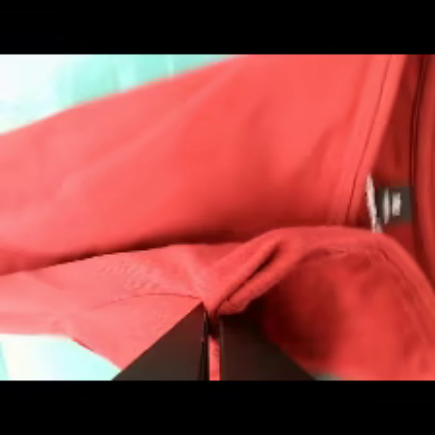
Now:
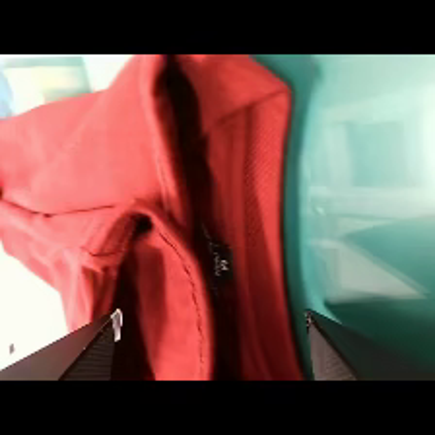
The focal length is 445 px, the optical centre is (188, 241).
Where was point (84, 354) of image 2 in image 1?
on the gripper
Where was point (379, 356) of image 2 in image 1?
on the gripper
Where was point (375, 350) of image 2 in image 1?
on the gripper
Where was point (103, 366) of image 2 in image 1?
on the gripper
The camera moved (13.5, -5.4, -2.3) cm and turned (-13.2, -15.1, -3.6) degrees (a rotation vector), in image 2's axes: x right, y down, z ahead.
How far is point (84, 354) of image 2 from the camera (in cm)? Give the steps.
Same point in image 1: it moves with the camera, so can't triangulate
Estimated depth ~ 11.6 cm
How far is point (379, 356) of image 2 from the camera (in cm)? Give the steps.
Same point in image 1: it moves with the camera, so can't triangulate
Estimated depth ~ 11.8 cm
